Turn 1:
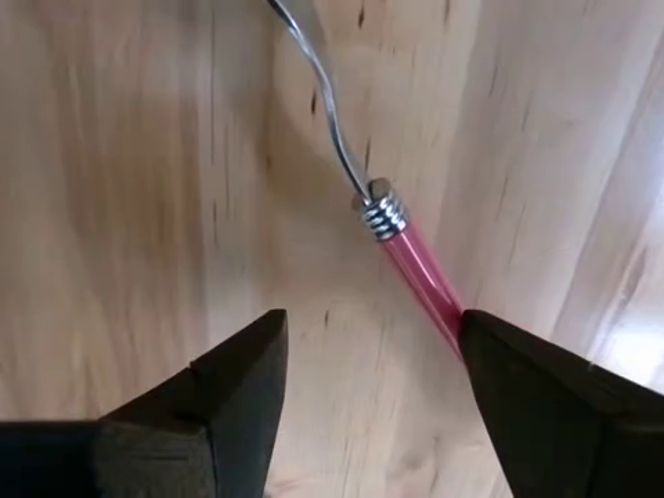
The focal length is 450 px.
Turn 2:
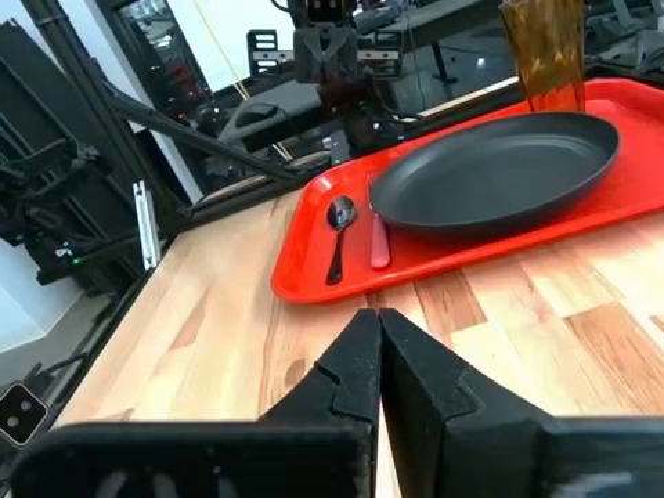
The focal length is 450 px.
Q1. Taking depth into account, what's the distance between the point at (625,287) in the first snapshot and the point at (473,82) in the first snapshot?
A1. 8.2 centimetres

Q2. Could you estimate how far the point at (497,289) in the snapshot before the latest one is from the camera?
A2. 12.7 centimetres

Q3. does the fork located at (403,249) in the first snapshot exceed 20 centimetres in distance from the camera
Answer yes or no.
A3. no

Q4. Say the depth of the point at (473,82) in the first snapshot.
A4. 10.0 centimetres

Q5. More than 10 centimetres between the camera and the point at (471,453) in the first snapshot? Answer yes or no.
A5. yes

